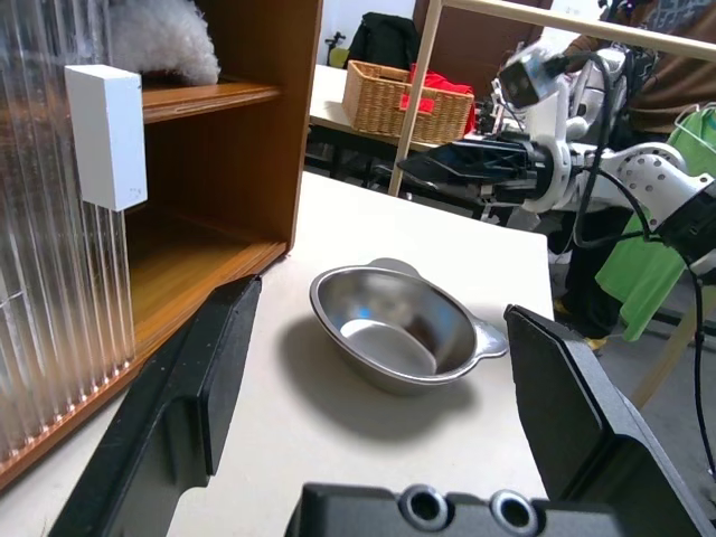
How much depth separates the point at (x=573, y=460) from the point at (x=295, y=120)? About 0.285 m
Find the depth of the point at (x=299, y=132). About 0.368 m
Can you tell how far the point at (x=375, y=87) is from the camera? About 0.983 m
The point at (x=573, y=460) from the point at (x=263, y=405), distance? About 0.240 m
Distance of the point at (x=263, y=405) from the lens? About 0.288 m
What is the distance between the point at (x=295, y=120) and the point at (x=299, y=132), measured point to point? About 0.010 m
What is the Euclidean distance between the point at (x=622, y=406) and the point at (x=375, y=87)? About 1.007 m
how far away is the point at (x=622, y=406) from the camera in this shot About 0.073 m
